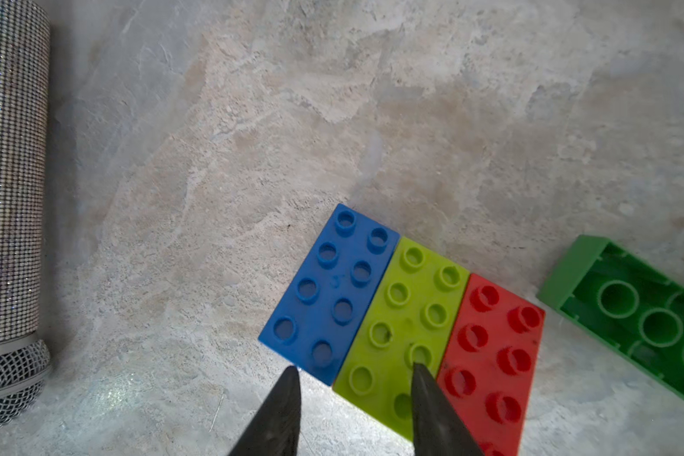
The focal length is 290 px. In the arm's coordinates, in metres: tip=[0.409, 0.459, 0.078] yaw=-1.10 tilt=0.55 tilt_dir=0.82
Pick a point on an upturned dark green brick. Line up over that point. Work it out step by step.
Upturned dark green brick: at (659, 328)
Spot straight below the gripper: (357, 367)
Error right in the picture ≈ 0.103 m
Error up in the picture ≈ 0.014 m
Picture right, in the arm's axes = (cos(yaw), sin(yaw)) = (cos(-1.10), sin(-1.10)) = (0.454, -0.891)
Picture up, in the arm's axes = (-sin(yaw), cos(yaw)) = (0.891, 0.454)
Move = error right × picture right + error up × picture up = 0.103 × (0.454, -0.891) + 0.014 × (0.891, 0.454) = (0.059, -0.085) m
Target = tip + move = (0.409, 0.459) + (0.059, -0.085) = (0.468, 0.374) m
Length of the move = √(0.059² + (-0.085)²) = 0.103 m
Lined up already (within 0.02 m)? 0.103 ≥ 0.02, so no
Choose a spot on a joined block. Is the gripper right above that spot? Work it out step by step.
Joined block: at (397, 333)
Spot straight below the gripper: (357, 367)
Error right in the picture ≈ 0.013 m
Error up in the picture ≈ 0.009 m
Picture right, in the arm's axes = (cos(yaw), sin(yaw)) = (cos(-1.10), sin(-1.10)) = (0.454, -0.891)
Picture up, in the arm's axes = (-sin(yaw), cos(yaw)) = (0.891, 0.454)
Move = error right × picture right + error up × picture up = 0.013 × (0.454, -0.891) + 0.009 × (0.891, 0.454) = (0.014, -0.007) m
Target = tip + move = (0.409, 0.459) + (0.014, -0.007) = (0.423, 0.452) m
Length of the move = √(0.014² + (-0.007)²) = 0.016 m
Lined up (within 0.02 m)? 0.016 < 0.02, so yes
